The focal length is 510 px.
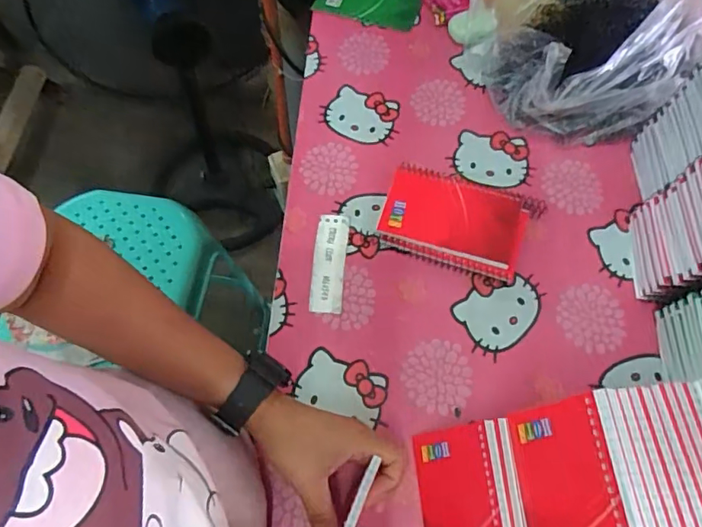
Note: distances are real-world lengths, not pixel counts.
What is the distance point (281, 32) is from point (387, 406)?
565 millimetres

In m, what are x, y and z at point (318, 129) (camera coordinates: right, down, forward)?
(-0.038, -0.152, 0.582)

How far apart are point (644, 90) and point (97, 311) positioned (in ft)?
1.824

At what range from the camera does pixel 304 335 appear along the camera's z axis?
0.476 metres

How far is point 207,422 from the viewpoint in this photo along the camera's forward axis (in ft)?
1.257

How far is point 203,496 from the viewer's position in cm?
29.3

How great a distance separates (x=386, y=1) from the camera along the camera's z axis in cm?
67.5

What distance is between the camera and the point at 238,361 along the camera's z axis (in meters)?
0.382

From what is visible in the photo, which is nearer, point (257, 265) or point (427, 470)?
point (427, 470)

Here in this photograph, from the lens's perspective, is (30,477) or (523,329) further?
(523,329)

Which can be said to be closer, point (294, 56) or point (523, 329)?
point (523, 329)

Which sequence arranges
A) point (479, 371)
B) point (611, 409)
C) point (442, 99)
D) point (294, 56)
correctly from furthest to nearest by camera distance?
1. point (294, 56)
2. point (442, 99)
3. point (479, 371)
4. point (611, 409)

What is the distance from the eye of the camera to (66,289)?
1.178 feet

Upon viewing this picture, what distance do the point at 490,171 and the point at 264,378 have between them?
0.334 m

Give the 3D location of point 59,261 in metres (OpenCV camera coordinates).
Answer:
(-0.209, -0.001, 0.358)

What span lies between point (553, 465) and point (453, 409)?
0.393 feet

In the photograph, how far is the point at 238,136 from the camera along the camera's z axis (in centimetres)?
152.0

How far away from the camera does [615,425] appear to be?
31.1 centimetres

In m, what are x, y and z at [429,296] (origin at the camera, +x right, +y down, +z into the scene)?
(0.076, 0.032, 0.499)

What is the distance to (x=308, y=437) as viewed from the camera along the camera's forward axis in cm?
37.1

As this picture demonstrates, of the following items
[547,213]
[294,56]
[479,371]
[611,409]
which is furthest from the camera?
[294,56]

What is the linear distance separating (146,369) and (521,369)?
0.322m

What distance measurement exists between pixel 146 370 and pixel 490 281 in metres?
0.322
